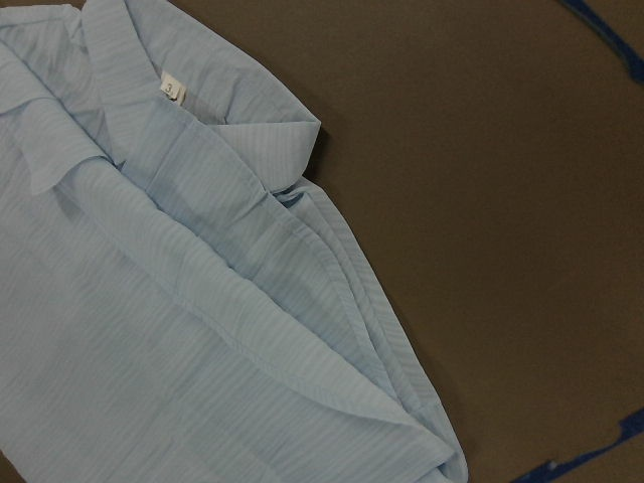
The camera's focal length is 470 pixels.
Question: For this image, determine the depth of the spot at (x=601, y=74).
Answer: Approximately 23.5 centimetres.

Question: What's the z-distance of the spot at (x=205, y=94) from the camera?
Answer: Approximately 31.5 centimetres.

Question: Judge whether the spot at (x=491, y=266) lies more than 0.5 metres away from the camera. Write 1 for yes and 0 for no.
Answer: 0

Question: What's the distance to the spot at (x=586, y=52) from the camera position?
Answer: Approximately 23.7 centimetres.

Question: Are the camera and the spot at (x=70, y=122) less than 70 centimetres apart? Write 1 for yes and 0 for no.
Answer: 1

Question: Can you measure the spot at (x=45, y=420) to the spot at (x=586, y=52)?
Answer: Approximately 47.1 centimetres.

